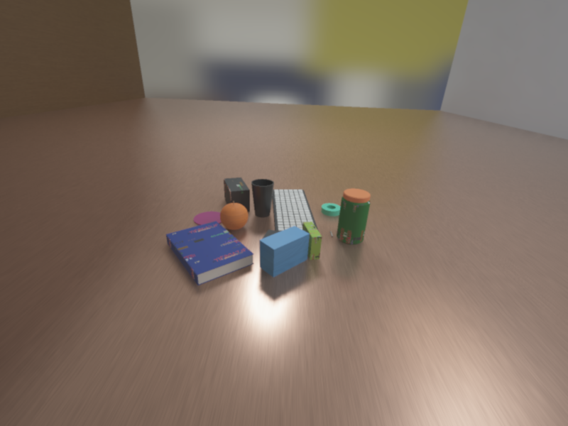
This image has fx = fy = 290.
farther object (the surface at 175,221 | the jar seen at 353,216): surface at 175,221
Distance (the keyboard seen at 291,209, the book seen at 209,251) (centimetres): 36.4
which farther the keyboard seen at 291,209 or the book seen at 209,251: keyboard
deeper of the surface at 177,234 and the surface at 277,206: surface at 277,206
